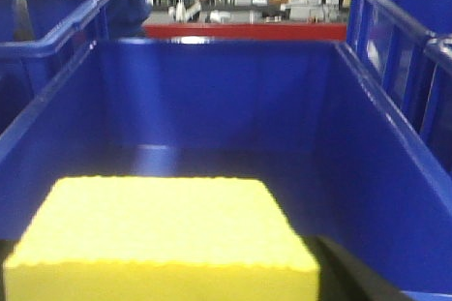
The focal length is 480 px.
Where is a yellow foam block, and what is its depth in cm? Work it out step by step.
Position in the image: (144, 282)
Endpoints: (5, 282), (317, 282)
Apparent size = 317 − 5 = 312 px
Real size ≈ 4.7 cm
Distance = focal length × real size / apparent size = 480 × 4.7 / 312 = 7.2 cm
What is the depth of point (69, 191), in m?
0.094
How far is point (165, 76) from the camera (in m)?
0.697
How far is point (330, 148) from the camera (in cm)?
61.8
